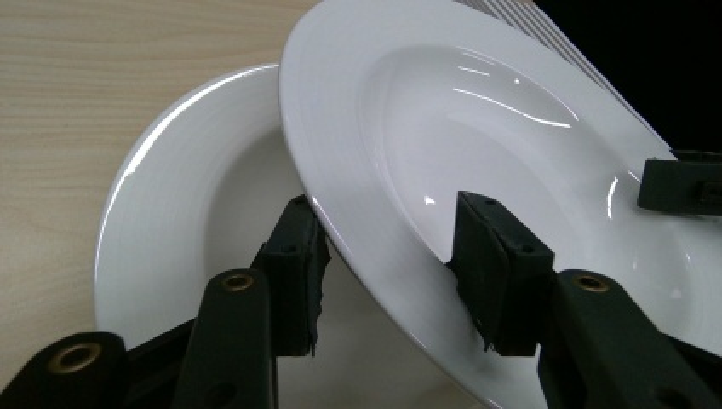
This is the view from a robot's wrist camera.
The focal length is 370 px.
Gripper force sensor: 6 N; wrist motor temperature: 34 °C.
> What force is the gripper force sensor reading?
The gripper force sensor is reading 6 N.
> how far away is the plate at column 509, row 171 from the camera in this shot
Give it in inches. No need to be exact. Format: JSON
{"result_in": 7}
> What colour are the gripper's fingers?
The gripper's fingers are black.
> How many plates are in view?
Two plates.
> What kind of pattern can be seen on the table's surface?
The table's surface has a light wood-grain pattern.
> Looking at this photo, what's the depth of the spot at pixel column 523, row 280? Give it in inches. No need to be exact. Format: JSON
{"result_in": 3}
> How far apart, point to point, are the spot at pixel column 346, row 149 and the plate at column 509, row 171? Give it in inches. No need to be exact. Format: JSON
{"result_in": 4}
